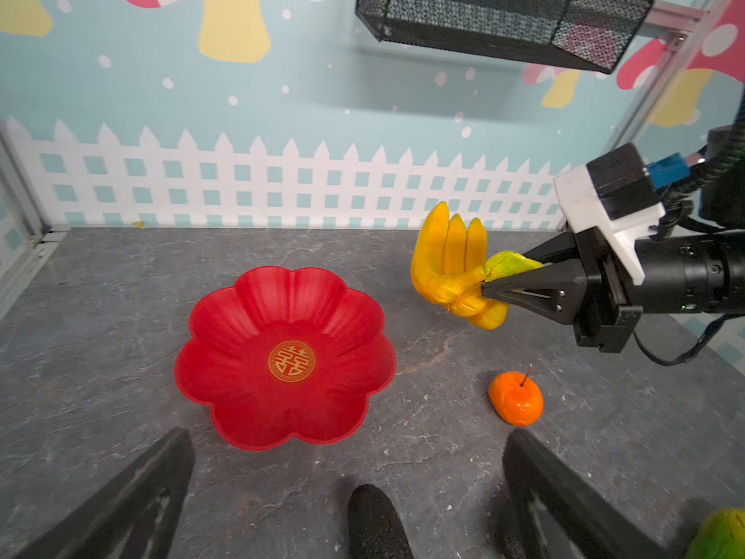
Q: gripper right or left of the small orange located at 515,394?
A: Left.
Q: If the red bowl located at 286,359 were slid to the green-yellow fruit located at 717,536, which way would it move in the image, down or up?
A: Down.
Q: To narrow the gripper's gap from the red bowl located at 286,359, is a move to the left or to the right needed?
A: Left.
Q: The red bowl located at 286,359 is where the green-yellow fruit located at 717,536 has to end up. Which way does it move, left or right?
A: Left.
Q: Moving the small orange located at 515,394 toward the green-yellow fruit located at 717,536: up or down, as seen in the picture?
A: Down.
